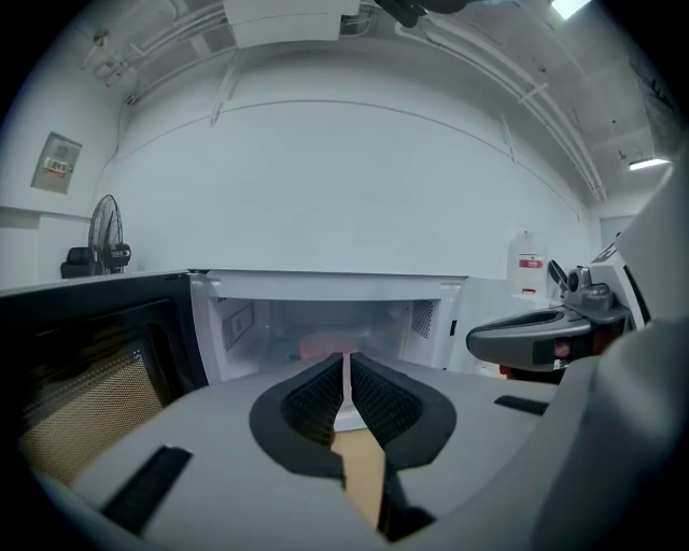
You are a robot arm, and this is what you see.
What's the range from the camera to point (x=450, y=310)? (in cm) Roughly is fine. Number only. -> 19
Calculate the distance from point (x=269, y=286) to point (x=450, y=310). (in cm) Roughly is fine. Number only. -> 22
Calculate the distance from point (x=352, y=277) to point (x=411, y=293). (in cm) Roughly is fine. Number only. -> 7
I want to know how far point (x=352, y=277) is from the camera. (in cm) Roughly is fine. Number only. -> 17
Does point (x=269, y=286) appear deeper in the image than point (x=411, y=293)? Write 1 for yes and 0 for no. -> 0
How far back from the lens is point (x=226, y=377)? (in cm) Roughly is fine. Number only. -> 16
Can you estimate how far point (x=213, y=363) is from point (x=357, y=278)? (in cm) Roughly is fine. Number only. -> 19
